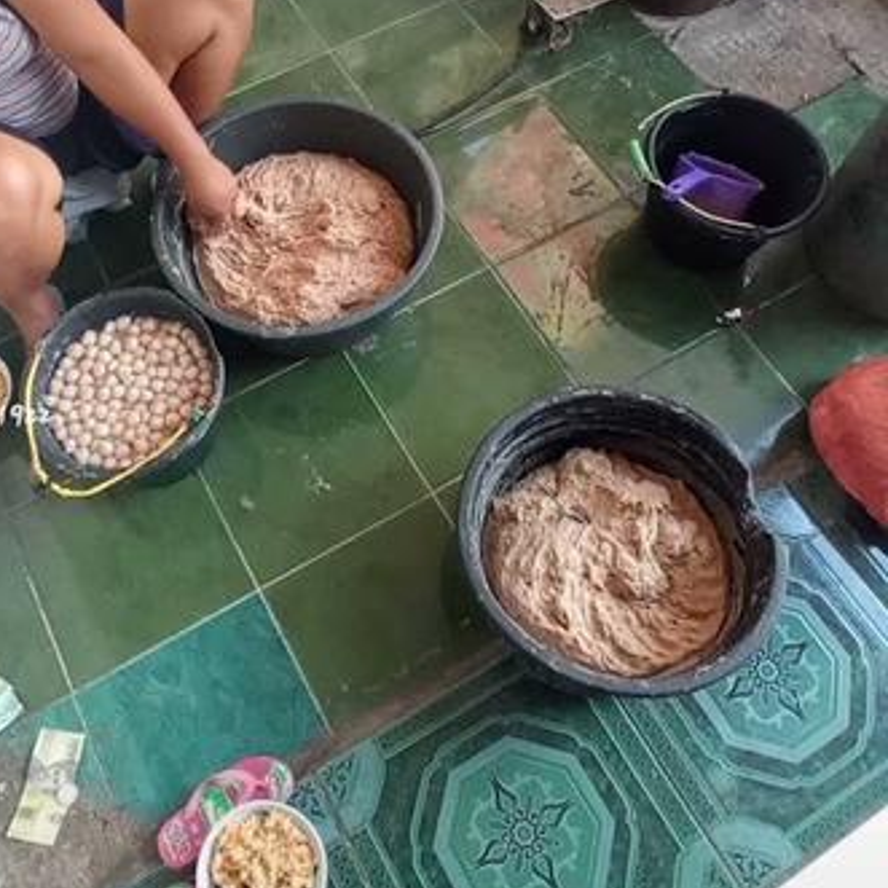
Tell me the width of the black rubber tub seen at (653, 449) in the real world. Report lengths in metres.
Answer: 0.43 m.
